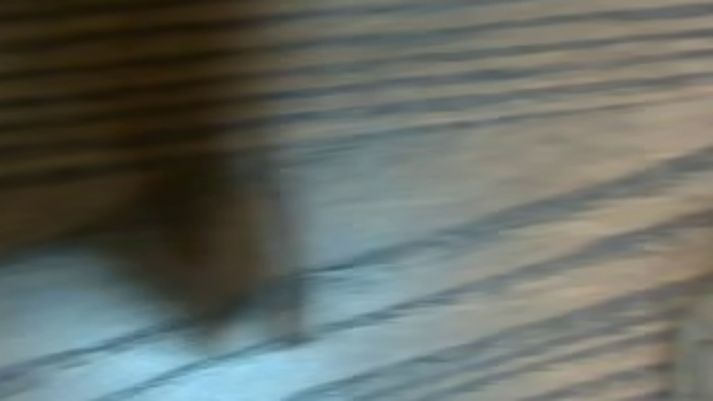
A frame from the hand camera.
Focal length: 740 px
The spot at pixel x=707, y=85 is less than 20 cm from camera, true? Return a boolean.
true
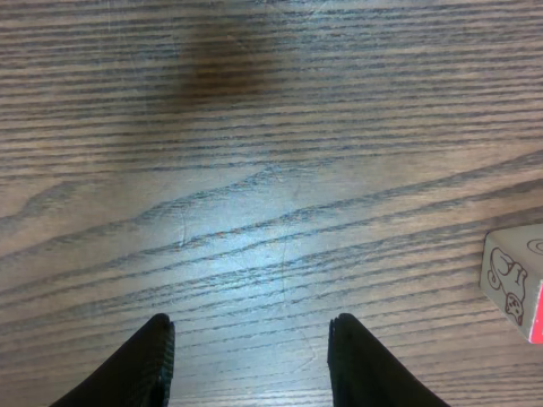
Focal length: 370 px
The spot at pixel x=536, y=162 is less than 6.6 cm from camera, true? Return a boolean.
false
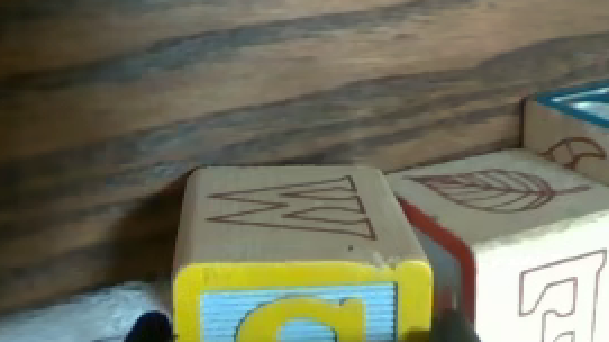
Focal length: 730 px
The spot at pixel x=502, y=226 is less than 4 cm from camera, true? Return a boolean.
false
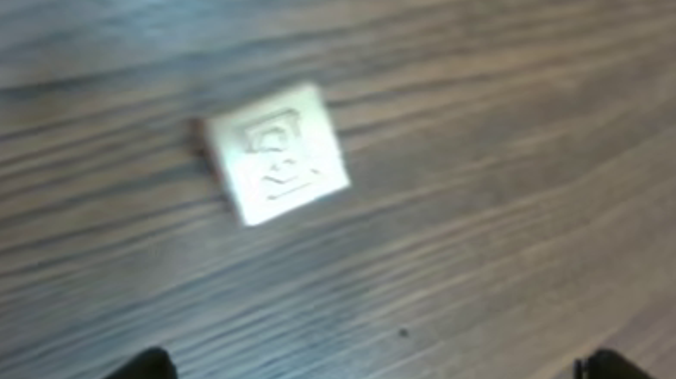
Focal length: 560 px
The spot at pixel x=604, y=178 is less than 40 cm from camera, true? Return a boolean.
true
